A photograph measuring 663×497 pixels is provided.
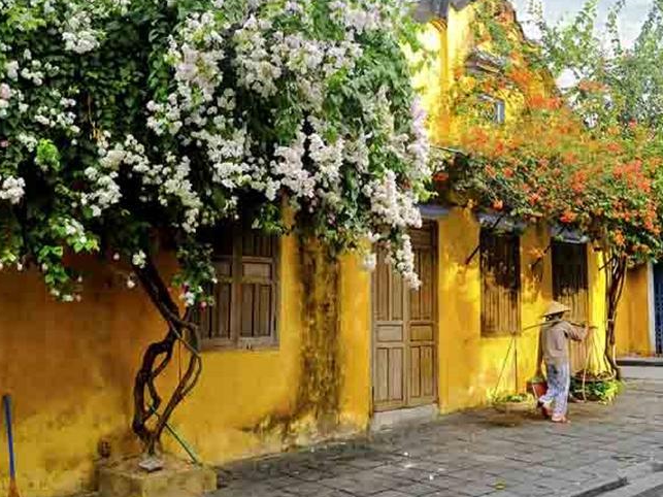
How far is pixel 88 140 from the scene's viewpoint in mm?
5312

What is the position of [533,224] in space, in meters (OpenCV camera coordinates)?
(3.04, -0.36, 11.29)

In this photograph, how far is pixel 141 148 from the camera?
17.2 ft

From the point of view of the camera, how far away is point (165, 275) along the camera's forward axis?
7394mm

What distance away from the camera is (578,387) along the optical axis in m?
11.8

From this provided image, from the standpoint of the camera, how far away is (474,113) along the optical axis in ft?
36.1

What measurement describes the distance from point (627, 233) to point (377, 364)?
4.39 metres

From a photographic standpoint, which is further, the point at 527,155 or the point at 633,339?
the point at 633,339

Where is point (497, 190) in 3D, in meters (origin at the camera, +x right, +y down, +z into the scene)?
(2.13, -0.75, 9.65)

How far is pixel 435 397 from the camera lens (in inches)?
401

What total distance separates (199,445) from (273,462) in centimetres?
79

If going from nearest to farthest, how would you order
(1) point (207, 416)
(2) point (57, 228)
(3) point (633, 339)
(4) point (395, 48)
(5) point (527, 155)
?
(2) point (57, 228)
(4) point (395, 48)
(1) point (207, 416)
(5) point (527, 155)
(3) point (633, 339)

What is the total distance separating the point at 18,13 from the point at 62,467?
3.74 m

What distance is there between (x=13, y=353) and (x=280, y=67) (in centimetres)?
330

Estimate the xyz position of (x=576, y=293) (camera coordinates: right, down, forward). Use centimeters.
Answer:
(434, 79, 1322)

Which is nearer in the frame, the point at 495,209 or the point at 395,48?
the point at 395,48

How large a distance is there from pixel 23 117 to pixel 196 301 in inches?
89.3

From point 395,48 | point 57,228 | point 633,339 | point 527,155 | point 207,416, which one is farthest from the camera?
point 633,339

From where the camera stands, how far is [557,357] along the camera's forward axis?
9.83 metres

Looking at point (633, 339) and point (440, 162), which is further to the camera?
point (633, 339)

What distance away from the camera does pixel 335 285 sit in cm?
890

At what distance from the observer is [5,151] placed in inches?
192

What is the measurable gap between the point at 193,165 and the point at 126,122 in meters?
0.54
